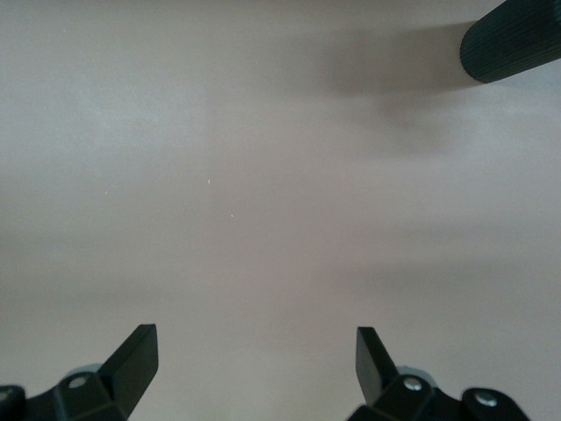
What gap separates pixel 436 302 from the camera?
583mm

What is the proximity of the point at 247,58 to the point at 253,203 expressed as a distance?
228 mm

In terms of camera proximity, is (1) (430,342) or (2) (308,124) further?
(1) (430,342)

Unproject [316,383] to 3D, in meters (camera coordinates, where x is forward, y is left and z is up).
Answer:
(0.610, -0.062, -0.311)

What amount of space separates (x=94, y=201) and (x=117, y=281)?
143 mm

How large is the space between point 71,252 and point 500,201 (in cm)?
72.5

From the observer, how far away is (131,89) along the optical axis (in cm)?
53.2

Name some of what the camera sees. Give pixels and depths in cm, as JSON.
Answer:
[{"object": "cylinder", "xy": [517, 39], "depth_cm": 38.5}]

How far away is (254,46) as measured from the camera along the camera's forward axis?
0.521 meters

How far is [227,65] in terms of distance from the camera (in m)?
0.526

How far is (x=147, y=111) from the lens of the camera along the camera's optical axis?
53.8cm

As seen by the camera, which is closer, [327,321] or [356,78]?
[356,78]

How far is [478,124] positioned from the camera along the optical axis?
53.7 cm

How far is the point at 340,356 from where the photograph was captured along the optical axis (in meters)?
0.601

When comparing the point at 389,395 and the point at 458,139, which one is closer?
the point at 389,395

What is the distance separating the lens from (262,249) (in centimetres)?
57.1

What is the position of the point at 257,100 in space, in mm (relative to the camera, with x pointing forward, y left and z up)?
(534, 40, 175)

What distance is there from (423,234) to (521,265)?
0.584ft
